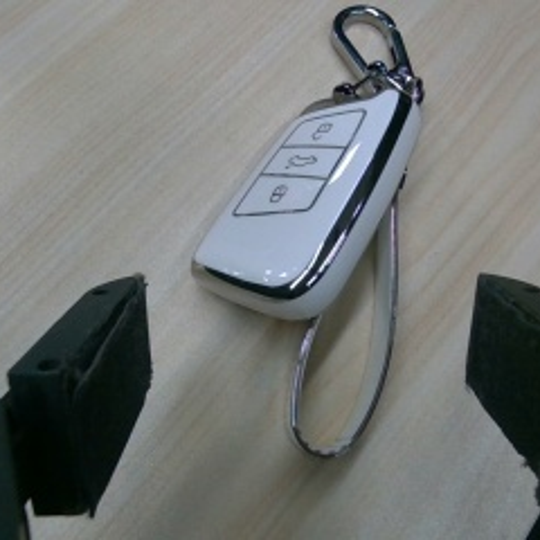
Prompt: Determine the length of the key fob.
(1) 15 centimetres (2) 7 centimetres
Response: (2)

Prompt: Camera-to-key fob range?
(1) 11 centimetres (2) 6 centimetres
Response: (1)

